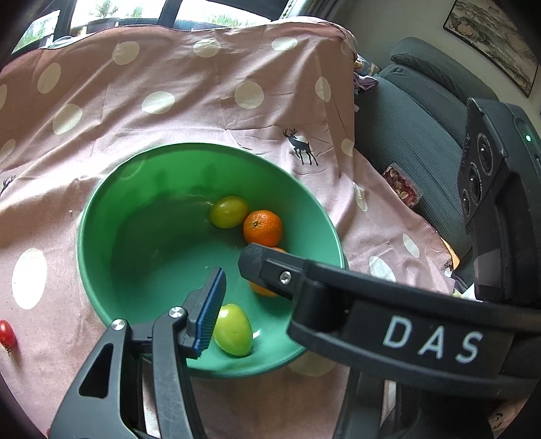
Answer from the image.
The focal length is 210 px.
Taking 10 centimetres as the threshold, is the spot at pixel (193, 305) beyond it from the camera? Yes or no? No.
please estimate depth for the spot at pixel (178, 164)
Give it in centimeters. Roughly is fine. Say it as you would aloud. Nineteen centimetres.
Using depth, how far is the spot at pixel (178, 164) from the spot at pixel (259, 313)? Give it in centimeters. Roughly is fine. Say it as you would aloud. Sixteen centimetres.
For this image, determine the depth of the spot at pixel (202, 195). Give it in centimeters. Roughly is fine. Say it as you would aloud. Twenty-three centimetres.
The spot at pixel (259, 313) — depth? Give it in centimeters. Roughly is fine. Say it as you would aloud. Eighteen centimetres.
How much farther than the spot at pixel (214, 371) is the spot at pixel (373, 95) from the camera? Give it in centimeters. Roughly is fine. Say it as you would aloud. Forty-eight centimetres.
